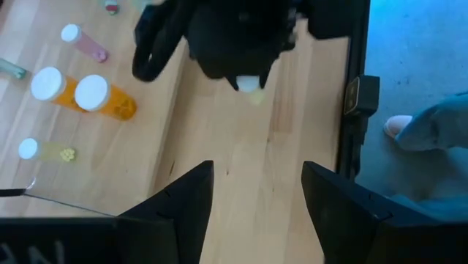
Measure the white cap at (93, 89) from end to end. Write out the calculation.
Physical span ≈ 4.4 cm
Opposite edges: (84, 108), (100, 76)
Apparent span = √((100 − 84)² + (108 − 76)²) = 36 px
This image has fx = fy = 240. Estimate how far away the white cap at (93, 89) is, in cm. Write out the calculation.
Distance = focal length × physical span / apparent span = 240 × 4.4 / 36 = 29.3 cm
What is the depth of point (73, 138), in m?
0.357
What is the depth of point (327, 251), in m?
0.083
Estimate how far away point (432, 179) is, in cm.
100.3
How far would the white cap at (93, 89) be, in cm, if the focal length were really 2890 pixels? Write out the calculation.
Distance = focal length × physical span / apparent span = 2890 × 4.4 / 36 = 353.2 cm
